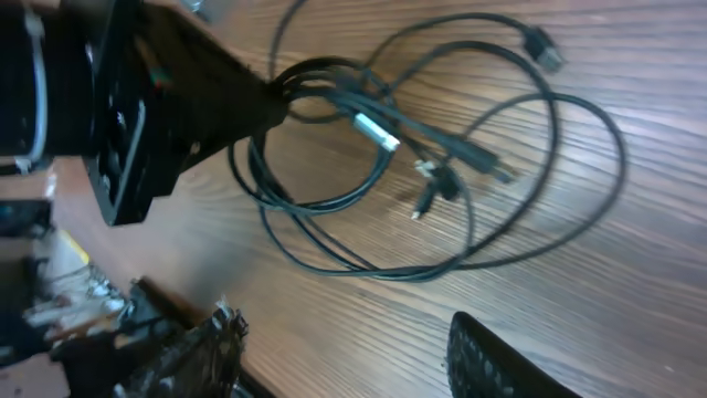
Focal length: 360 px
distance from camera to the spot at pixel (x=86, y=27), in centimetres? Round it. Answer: ~13 cm.
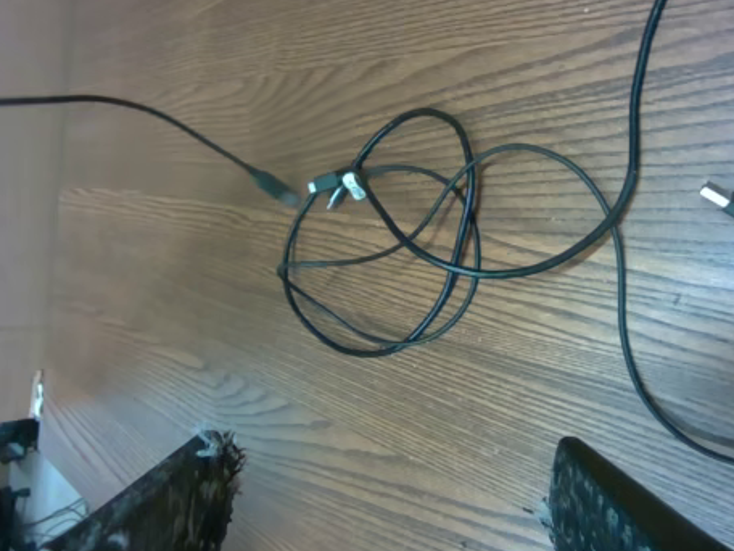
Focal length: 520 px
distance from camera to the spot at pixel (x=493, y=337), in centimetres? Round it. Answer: ~32 cm.
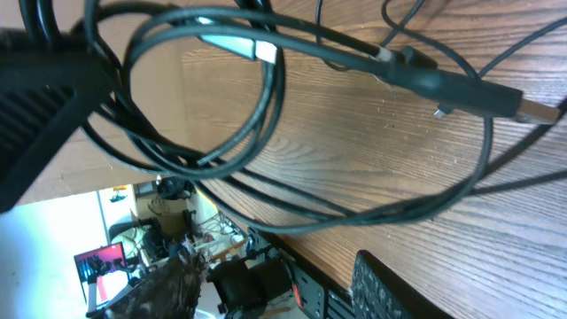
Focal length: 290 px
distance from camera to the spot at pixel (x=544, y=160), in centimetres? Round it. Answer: ~22 cm.
